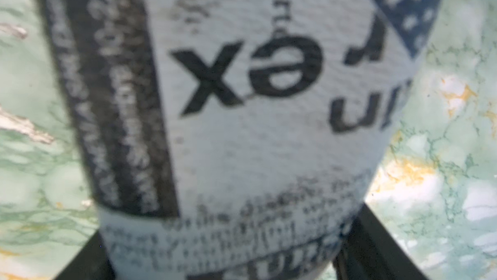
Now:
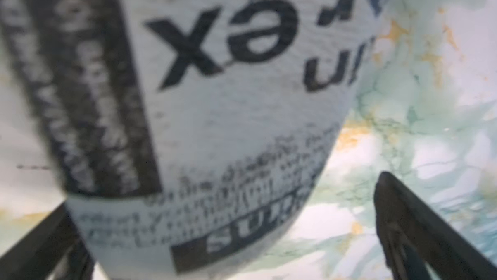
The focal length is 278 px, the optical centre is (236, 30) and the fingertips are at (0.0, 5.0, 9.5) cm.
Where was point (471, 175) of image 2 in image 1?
out of view
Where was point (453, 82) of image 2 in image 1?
out of view
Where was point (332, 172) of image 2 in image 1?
[398, 205]
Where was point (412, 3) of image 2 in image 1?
[482, 73]
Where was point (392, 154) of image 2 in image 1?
[448, 194]
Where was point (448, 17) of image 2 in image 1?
out of view
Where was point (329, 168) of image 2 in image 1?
[396, 201]
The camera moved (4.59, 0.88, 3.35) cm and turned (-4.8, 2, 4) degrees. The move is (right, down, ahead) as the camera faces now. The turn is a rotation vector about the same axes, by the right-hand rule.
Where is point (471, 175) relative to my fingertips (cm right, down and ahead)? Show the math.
In image 1: out of view, so can't triangulate
Estimated depth: about 19.3 cm
Right of the camera: about 16.3 cm
Down from the camera: about 9.5 cm
Offset = (right, down, depth) - fingertips = (16.3, 9.5, 19.3) - (0.0, 5.0, 9.5) = (16.3, 4.5, 9.8) cm
Between the fingers? no
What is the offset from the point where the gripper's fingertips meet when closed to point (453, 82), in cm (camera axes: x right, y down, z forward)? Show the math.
In image 1: out of view, so can't triangulate
Estimated depth: about 12.6 cm
Right of the camera = (x - centre x) * depth / focal length = (453 - 236) * 12.6 / 278 = 9.8 cm
Down from the camera = (y - centre y) * depth / focal length = (82 - 30) * 12.6 / 278 = 2.4 cm
Offset = (right, down, depth) - fingertips = (9.8, 2.4, 12.6) - (0.0, 5.0, 9.5) = (9.8, -2.6, 3.1) cm
Between the fingers? no
